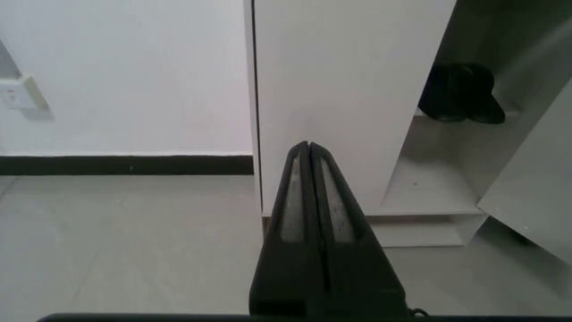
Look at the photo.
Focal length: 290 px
For the point at 231,278 and the black slippers seen at 460,89, how much farther from the camera is the first in cm?
9.2

What distance is the point at 88,92 from the camera at in cm?
68.5

Find the depth of the point at 184,192. [cm]
80.6

Under 20 cm from the camera, the point at 301,105? Reply YES or NO.
NO

